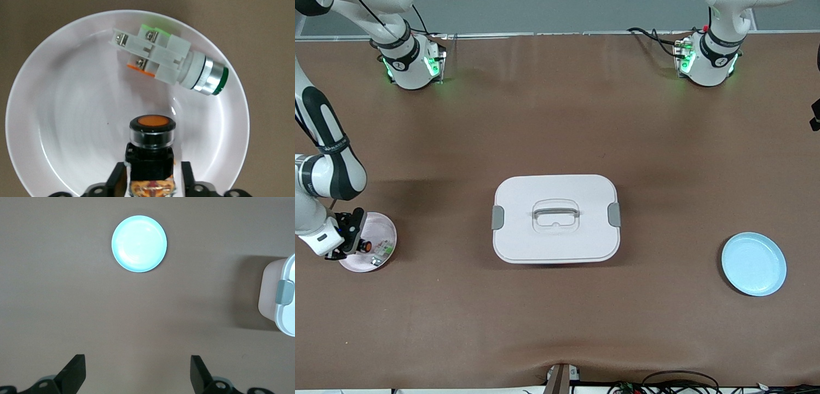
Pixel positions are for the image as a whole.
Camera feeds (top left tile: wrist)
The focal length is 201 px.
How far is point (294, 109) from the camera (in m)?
0.179
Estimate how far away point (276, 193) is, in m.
0.193
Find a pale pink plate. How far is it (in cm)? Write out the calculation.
Location: (31, 103)
Edges: (6, 109), (246, 99)
Apparent size = sqrt((246 - 6)^2 + (109 - 99)^2) = 240 px
True size: about 17.6 cm
Distance = focal length * true size / apparent size = 201 * 17.6 / 240 = 14.7 cm
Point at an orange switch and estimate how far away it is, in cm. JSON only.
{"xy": [152, 150], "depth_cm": 14.1}
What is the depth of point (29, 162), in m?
0.158
